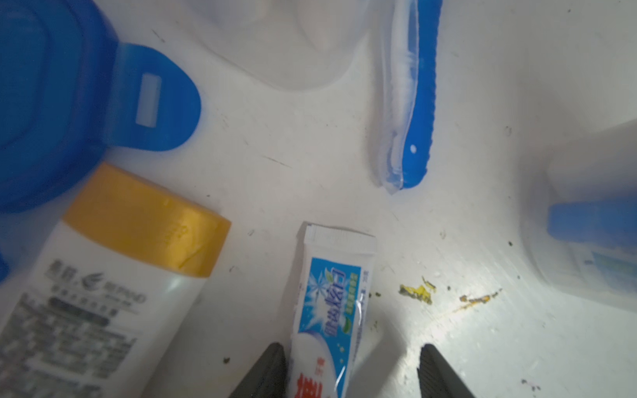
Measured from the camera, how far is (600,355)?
0.11 m

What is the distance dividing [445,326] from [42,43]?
0.551ft

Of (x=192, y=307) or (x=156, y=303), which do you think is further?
(x=192, y=307)

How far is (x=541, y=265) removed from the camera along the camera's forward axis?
0.352ft

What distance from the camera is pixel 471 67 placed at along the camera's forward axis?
0.367ft

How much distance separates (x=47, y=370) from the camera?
7.0 cm

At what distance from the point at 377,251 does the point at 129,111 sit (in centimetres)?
9.9

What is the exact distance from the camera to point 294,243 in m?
0.10

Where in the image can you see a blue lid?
(25, 86)

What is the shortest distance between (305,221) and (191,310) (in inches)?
1.95

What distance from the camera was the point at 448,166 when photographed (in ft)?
0.35

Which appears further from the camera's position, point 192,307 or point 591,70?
point 591,70

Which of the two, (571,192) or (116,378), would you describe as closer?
(116,378)

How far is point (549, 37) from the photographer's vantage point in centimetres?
11.6

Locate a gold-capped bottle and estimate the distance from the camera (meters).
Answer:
[85, 296], 0.071 meters

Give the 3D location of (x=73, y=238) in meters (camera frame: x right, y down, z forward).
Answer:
(-0.063, 0.010, 0.073)

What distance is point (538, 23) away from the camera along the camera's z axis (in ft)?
0.38

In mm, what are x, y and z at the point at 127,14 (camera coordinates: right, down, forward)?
(-68, -62, 102)

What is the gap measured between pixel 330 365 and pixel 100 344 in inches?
2.54
